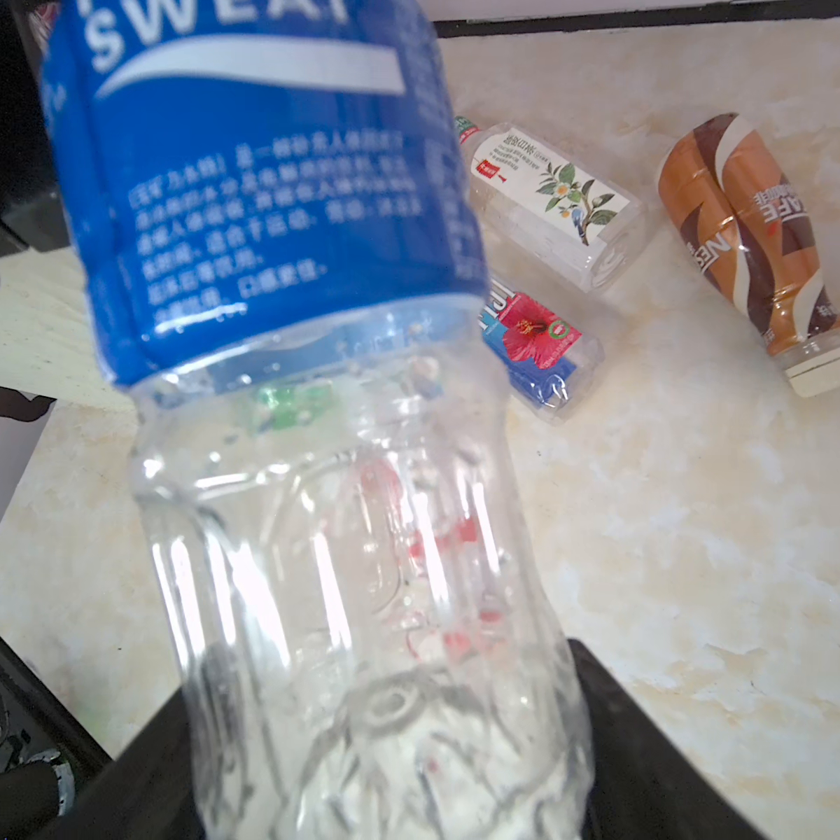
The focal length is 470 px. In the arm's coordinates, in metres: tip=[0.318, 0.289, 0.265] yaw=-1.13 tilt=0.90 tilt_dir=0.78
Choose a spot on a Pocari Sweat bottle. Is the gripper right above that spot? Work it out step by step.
Pocari Sweat bottle: at (262, 173)
Spot straight below the gripper: (538, 613)
Gap right in the image: about 0.014 m, after correcting for the viewing angle (in raw pixels, the point is left of the landing spot)
Gap up in the image: about 0.053 m
Image right, in the arm's axes = (cos(yaw), sin(yaw)) = (cos(-1.13), sin(-1.13)) = (0.427, -0.904)
Image up, in the arm's axes = (-sin(yaw), cos(yaw)) = (0.904, 0.427)
Move = gap right * image right + gap up * image up = 0.014 * (0.427, -0.904) + 0.053 * (0.904, 0.427) = (0.054, 0.010) m
Goal = tip + move = (0.318, 0.289) + (0.054, 0.010) = (0.372, 0.299) m
Distance to move = sqrt(0.054^2 + 0.010^2) = 0.055 m
Lined up (within 0.02 m)? 0.055 >= 0.02, so no
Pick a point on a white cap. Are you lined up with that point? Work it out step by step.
White cap: at (831, 369)
Spot straight below the gripper: (538, 613)
Gap right in the image: about 0.175 m
Gap up in the image: about 0.119 m
Image right, in the arm's axes = (cos(yaw), sin(yaw)) = (cos(-1.13), sin(-1.13)) = (0.427, -0.904)
Image up, in the arm's axes = (-sin(yaw), cos(yaw)) = (0.904, 0.427)
Move = gap right * image right + gap up * image up = 0.175 * (0.427, -0.904) + 0.119 * (0.904, 0.427) = (0.182, -0.107) m
Goal = tip + move = (0.318, 0.289) + (0.182, -0.107) = (0.500, 0.182) m
Distance to move = sqrt(0.182^2 + (-0.107)^2) = 0.211 m
Lined up (within 0.02 m)? 0.211 >= 0.02, so no
